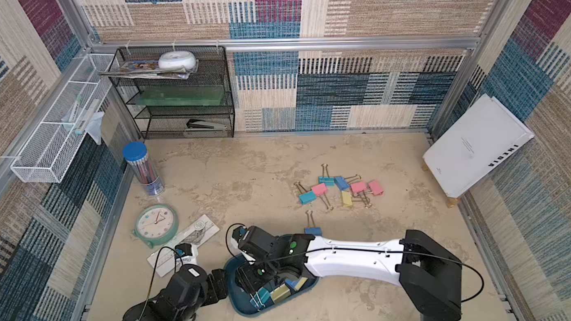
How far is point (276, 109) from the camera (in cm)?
118.6
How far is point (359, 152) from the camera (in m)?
1.183
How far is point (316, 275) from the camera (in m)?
0.594
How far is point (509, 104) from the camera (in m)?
0.876
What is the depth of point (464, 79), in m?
1.058
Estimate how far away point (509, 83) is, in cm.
87.0
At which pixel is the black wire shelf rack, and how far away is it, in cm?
(176, 91), 108.5 cm
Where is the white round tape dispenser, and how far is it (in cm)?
(173, 60), 91.4 cm
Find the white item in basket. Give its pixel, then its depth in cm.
(93, 128), 79.1 cm
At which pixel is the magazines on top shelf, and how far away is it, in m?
(168, 66), 0.885 m
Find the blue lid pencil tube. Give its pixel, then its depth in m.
(135, 154), 0.914 m
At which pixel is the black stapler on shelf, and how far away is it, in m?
(192, 123), 1.123 m
